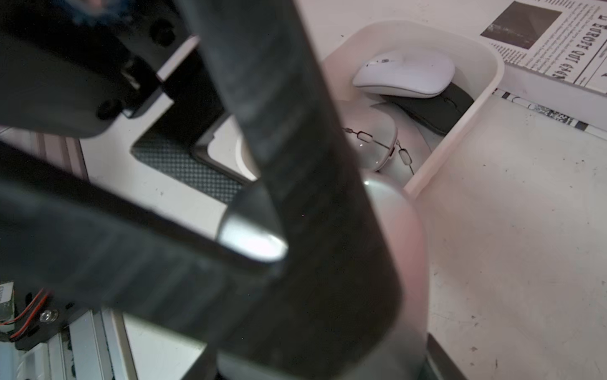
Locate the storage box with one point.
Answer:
(482,82)

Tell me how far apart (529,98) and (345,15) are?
302 mm

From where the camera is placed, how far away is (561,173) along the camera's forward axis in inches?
9.37

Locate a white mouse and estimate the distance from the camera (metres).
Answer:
[405,72], 0.291 metres

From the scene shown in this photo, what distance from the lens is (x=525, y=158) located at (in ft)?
0.83

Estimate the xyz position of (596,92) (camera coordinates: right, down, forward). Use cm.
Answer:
(26.5, -8.2, 23.0)

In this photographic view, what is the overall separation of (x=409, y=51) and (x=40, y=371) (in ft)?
1.49

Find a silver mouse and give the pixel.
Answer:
(396, 251)

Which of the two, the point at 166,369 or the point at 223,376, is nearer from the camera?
the point at 223,376

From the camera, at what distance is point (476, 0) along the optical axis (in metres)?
0.40

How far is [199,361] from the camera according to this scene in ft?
0.27

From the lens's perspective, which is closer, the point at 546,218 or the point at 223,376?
the point at 223,376

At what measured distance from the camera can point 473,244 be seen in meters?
0.23

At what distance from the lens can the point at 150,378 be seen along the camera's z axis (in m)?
0.24

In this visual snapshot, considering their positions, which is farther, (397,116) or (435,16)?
(435,16)

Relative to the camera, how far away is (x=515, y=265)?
21.0cm

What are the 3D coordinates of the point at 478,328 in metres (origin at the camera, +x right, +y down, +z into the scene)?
(0.130, 0.096, 0.196)

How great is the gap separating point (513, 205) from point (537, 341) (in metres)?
0.10

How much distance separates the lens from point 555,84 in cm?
25.1

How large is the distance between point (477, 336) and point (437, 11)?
41.7cm
